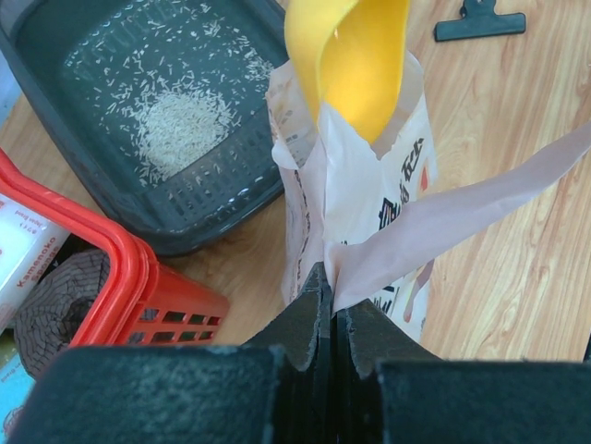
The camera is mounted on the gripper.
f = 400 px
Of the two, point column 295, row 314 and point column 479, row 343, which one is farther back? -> point column 479, row 343
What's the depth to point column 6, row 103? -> approx. 21.9 inches
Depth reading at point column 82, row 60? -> approx. 20.8 inches
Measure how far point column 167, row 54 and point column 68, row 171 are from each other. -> approx. 7.2 inches
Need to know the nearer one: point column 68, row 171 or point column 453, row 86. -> point column 453, row 86
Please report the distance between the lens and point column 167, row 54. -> approx. 20.0 inches
